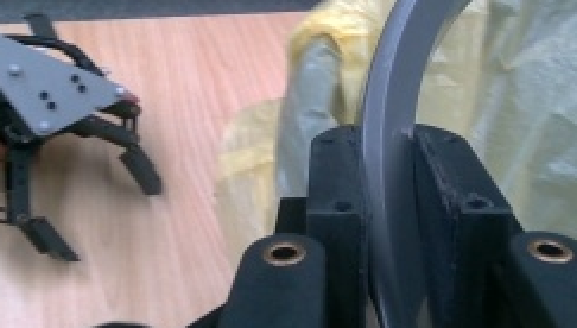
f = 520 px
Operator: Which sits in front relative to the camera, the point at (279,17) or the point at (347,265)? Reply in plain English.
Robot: Going with the point at (347,265).
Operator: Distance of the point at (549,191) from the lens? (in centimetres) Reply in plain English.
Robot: I'd say 19.6cm.
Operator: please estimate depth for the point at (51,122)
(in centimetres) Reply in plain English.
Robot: About 32.2cm from the camera.
